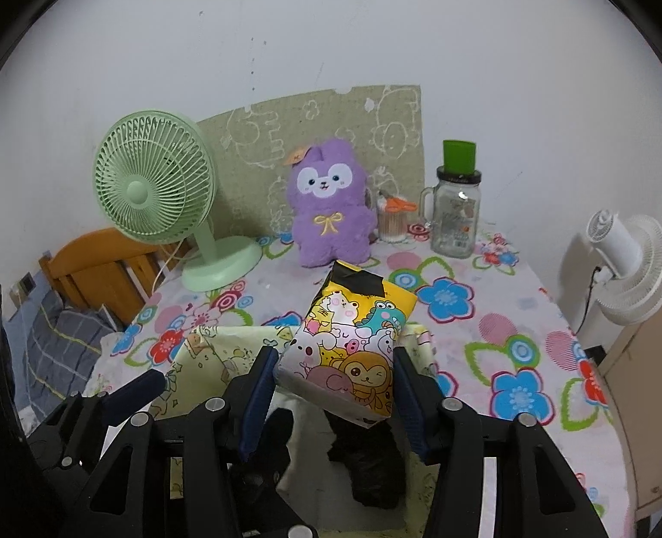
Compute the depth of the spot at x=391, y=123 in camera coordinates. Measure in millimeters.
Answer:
~424 millimeters
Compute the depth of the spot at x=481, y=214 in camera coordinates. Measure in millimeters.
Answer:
~496 millimeters
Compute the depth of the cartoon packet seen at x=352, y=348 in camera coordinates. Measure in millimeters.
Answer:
~106 millimeters
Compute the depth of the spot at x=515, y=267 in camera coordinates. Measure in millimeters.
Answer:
~359 millimeters
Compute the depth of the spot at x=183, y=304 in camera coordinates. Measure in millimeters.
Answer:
~407 millimeters
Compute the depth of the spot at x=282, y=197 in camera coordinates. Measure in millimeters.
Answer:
~525 millimeters
